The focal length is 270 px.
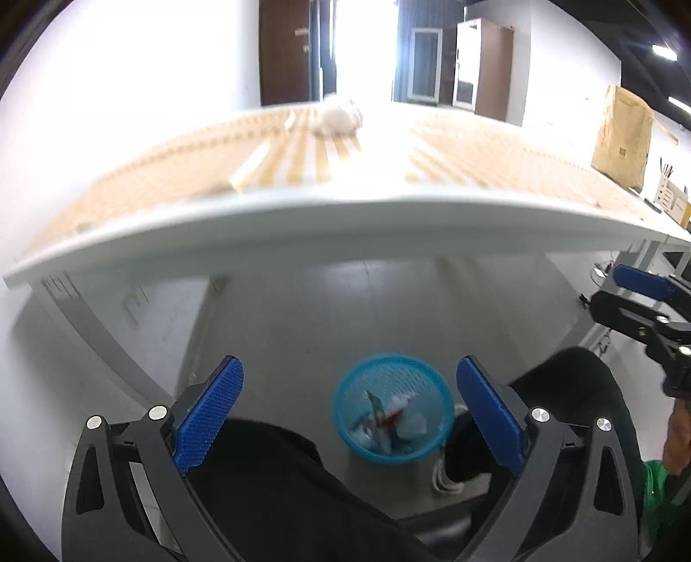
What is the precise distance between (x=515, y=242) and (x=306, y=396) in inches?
29.88

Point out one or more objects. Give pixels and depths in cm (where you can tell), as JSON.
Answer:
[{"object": "cardboard box", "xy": [622, 134]}, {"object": "blue mesh basket", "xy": [434, 391]}, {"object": "table", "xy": [346, 216], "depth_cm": 15.6}]

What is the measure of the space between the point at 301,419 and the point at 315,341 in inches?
11.88

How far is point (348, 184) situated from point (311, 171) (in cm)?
3.9

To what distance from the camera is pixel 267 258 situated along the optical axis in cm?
17.3

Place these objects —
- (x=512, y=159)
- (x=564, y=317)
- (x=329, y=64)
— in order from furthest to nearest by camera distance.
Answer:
(x=329, y=64) → (x=564, y=317) → (x=512, y=159)

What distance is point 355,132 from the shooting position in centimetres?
31.2

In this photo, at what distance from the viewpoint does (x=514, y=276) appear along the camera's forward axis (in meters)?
1.225

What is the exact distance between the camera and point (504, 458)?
0.062m

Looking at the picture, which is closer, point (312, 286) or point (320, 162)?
point (320, 162)

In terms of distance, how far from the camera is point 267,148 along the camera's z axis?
25.1cm

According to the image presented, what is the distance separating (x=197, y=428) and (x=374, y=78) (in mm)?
4076

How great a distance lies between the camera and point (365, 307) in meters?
1.078

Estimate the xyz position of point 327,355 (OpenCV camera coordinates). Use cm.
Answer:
(-7.9, 23.9, 90.2)

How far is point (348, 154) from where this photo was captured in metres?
0.223

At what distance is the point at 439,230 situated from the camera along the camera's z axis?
6.75 inches

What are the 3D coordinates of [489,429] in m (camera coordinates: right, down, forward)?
(0.050, 0.051, 0.076)

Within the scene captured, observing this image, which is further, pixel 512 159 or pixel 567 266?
pixel 567 266
